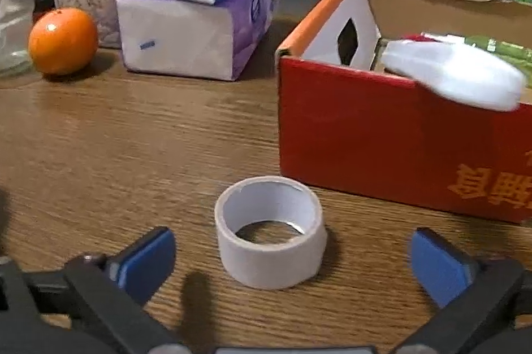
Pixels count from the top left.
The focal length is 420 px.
Relative to the photo, should the grey tape roll be pushed down or up so it arrives at the box at x=361, y=130?

Up

Check this for me: is the grey tape roll narrower than 7 centimetres? Reply YES or NO.

YES

Tell me: right or left, which way does the box at x=361, y=130 have to move to be centred across the width of the photo?

Left

